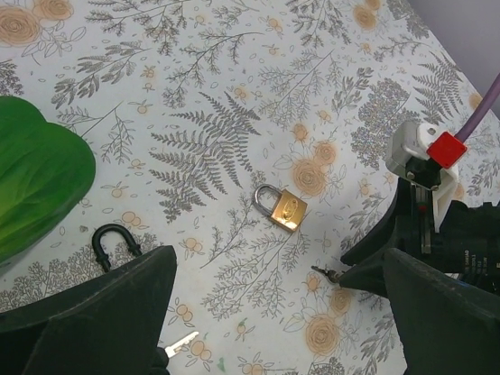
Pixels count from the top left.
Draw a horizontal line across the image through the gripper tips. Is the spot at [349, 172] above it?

Yes.

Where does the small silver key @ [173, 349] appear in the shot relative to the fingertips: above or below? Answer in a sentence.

In the shot, the small silver key @ [173, 349] is below the fingertips.

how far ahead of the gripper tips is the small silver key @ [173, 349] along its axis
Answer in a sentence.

The remaining forward travel before the fingers are even with the small silver key @ [173, 349] is 2.2 cm.

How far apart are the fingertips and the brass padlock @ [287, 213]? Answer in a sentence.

From the fingertips, the distance to the brass padlock @ [287, 213] comes to 22.2 cm.

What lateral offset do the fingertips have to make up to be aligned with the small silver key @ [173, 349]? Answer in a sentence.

To be in line with the small silver key @ [173, 349], the fingertips should slide 9.3 cm left.

